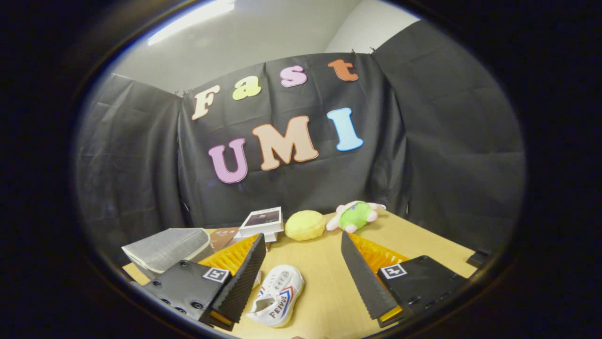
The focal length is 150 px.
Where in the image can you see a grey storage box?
[164, 249]

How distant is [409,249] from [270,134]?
3.516 feet

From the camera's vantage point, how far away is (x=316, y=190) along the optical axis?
1.02m

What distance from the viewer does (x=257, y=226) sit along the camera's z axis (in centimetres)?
54.2

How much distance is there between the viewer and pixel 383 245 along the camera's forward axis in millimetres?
401

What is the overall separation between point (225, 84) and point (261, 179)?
1091 millimetres

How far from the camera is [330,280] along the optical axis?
0.30 m

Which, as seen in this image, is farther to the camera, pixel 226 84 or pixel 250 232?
pixel 226 84

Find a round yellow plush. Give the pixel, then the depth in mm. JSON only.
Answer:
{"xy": [304, 225], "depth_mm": 550}

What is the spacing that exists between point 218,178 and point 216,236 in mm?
594

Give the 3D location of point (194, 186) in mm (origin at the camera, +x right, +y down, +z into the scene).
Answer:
(-900, 105, 1018)

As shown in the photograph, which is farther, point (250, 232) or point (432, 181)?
point (432, 181)

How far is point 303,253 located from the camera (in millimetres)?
478

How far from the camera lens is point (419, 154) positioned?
0.81m

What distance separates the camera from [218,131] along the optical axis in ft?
3.50

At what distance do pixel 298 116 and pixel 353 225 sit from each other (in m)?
0.88

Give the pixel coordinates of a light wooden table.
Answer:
[324, 291]

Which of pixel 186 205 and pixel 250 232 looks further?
pixel 186 205

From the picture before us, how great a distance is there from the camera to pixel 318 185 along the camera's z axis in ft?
3.37

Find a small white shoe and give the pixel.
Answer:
(277,294)

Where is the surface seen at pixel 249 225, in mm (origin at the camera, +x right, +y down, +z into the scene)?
(-222, 231, 562)
